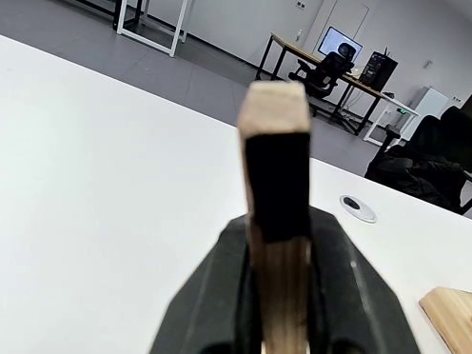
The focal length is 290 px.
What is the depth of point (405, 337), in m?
0.055
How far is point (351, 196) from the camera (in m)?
0.490
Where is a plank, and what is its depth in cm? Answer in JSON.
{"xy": [285, 298], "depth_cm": 7.0}
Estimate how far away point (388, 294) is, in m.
0.060
